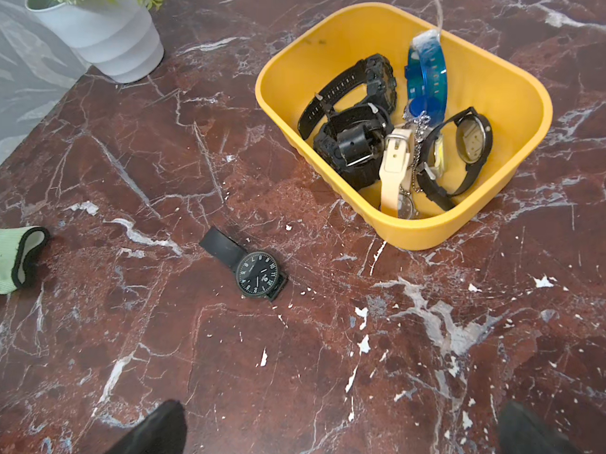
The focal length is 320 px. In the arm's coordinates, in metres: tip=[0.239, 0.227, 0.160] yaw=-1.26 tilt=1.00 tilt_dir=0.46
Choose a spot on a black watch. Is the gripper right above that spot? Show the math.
Black watch: pixel (256, 274)
Spot straight below the gripper: (390, 423)
Error right in the image ≈ -0.110 m
Error up in the image ≈ 0.109 m
Image right, in the arm's axes = (cos(yaw), sin(yaw)) = (cos(-1.26), sin(-1.26)) = (0.306, -0.952)
Image up, in the arm's axes = (-sin(yaw), cos(yaw)) = (0.952, 0.306)
Move = error right × image right + error up × image up = -0.110 × (0.306, -0.952) + 0.109 × (0.952, 0.306) = (0.070, 0.138) m
Target = tip + move = (0.239, 0.227) + (0.070, 0.138) = (0.309, 0.365) m
Length of the move = √(0.070² + 0.138²) = 0.155 m
Lined up (within 0.02 m)? 0.155 ≥ 0.02, so no
